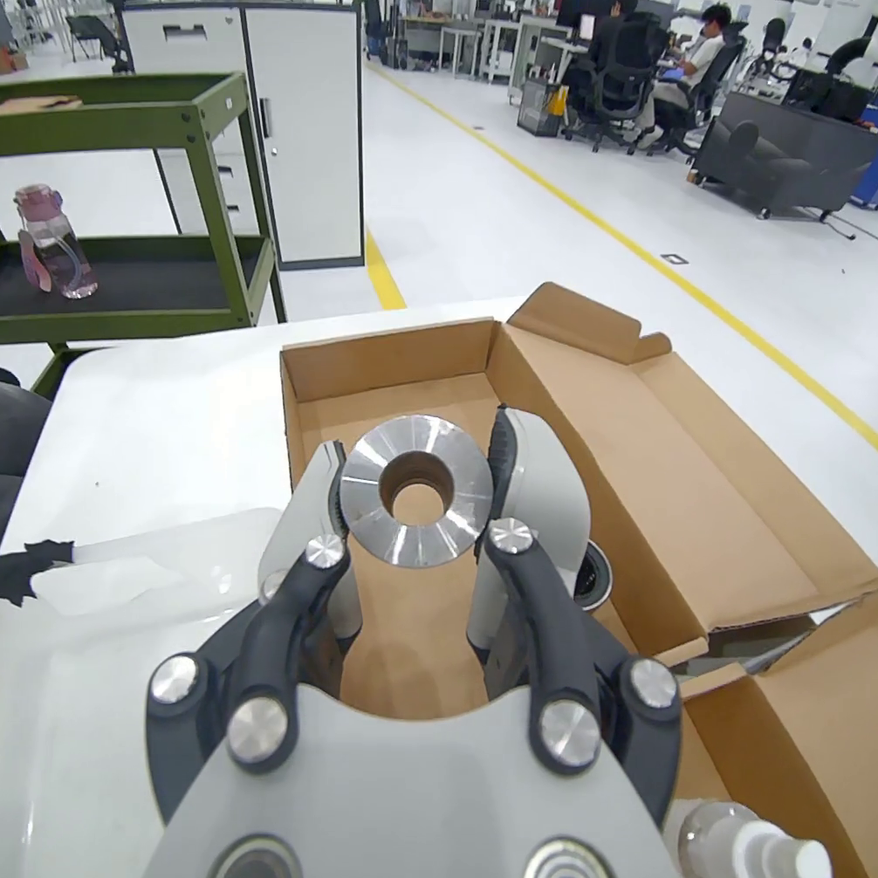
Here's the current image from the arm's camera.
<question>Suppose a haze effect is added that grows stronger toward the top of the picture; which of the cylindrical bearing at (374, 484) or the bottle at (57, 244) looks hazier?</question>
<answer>The bottle.</answer>
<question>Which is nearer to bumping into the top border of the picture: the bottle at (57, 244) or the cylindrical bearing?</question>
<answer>The bottle.</answer>
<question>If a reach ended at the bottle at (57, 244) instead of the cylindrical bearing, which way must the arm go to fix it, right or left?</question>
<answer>Right.</answer>
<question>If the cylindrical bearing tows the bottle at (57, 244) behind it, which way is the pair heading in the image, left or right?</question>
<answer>Right.</answer>
